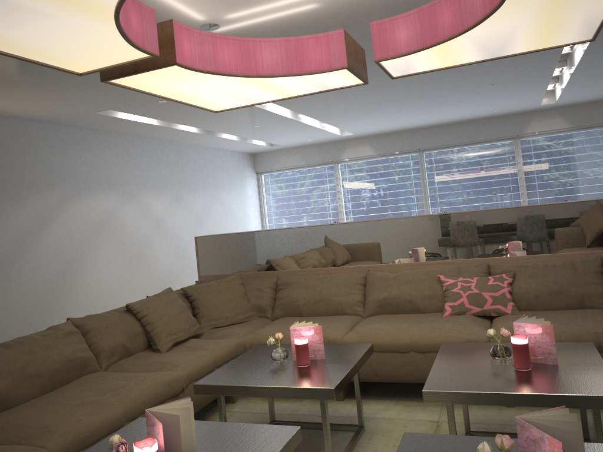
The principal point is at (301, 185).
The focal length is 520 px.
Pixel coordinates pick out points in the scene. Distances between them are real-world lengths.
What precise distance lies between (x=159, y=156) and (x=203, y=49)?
227 inches

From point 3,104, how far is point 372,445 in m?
4.78

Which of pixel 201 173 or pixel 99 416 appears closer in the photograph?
pixel 99 416

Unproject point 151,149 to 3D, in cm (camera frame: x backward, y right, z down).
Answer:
(-804, -232, -55)

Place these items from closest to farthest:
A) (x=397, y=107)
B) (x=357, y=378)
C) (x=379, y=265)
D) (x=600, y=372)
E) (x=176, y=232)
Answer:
1. (x=600, y=372)
2. (x=357, y=378)
3. (x=379, y=265)
4. (x=397, y=107)
5. (x=176, y=232)

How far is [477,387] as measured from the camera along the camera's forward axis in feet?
6.26

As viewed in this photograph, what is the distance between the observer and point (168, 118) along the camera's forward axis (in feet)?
22.0

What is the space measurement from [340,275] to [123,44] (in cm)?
216

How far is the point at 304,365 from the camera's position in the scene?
238 centimetres

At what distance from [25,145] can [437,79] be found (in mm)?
4801

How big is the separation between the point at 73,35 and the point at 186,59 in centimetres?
65

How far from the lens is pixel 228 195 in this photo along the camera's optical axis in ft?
33.2

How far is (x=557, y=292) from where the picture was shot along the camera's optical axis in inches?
119

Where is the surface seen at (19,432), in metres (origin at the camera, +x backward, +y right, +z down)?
(-1.99, -1.08, 0.95)

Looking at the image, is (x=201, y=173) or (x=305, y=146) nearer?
(x=201, y=173)

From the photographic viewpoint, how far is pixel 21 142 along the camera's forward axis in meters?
5.88

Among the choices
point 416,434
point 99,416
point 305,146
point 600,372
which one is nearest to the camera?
point 416,434

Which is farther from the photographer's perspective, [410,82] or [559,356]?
[410,82]

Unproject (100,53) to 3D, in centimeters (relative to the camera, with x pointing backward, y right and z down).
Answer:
(-229, -88, -58)

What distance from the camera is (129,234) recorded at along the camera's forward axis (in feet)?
24.2

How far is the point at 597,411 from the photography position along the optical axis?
70.5 inches

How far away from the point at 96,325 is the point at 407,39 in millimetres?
2302

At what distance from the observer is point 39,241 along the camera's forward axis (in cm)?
595
